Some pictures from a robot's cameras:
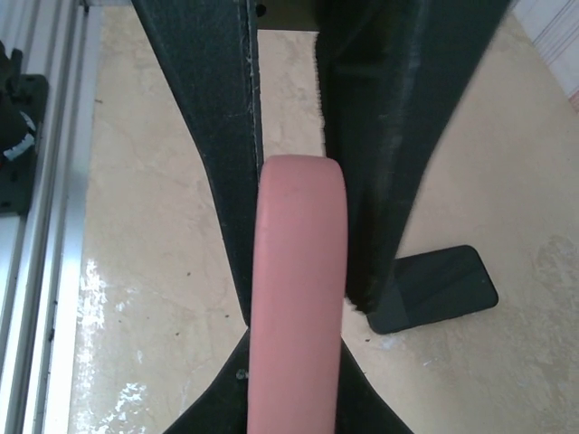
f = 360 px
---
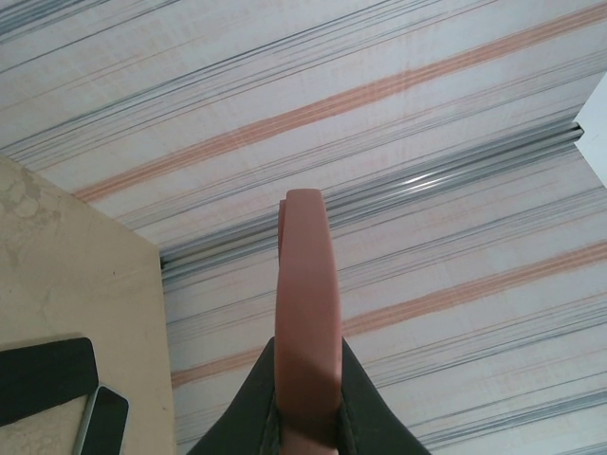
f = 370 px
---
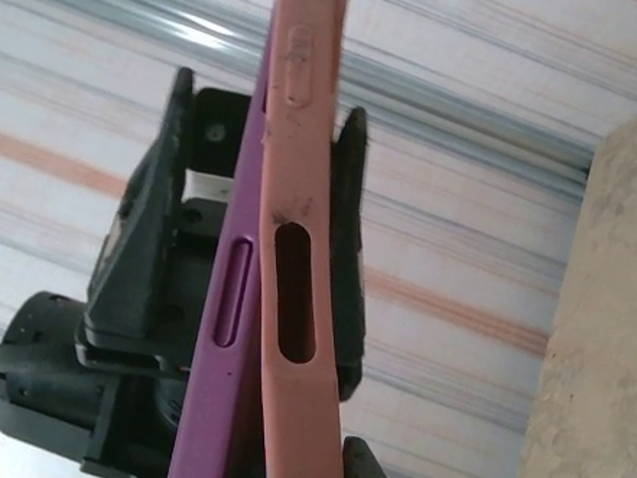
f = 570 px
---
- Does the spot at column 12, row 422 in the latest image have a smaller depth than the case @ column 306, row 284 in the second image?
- no
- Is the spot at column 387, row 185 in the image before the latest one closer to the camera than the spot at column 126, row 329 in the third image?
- no
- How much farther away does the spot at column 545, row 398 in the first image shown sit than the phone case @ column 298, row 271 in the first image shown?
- 0.303 m
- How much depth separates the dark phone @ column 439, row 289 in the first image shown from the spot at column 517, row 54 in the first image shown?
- 0.208 m
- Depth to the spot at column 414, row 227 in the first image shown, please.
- 0.427 m
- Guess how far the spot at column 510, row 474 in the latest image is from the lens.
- 0.708 m
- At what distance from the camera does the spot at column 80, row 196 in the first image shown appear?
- 0.399 m
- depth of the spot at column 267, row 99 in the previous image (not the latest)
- 0.525 m
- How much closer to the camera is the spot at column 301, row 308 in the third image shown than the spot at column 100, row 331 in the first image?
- 0.261 m
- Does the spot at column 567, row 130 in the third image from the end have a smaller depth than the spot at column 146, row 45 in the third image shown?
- yes
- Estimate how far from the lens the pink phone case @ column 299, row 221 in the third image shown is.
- 0.078 m
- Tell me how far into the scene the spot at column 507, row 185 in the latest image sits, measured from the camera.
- 0.812 m
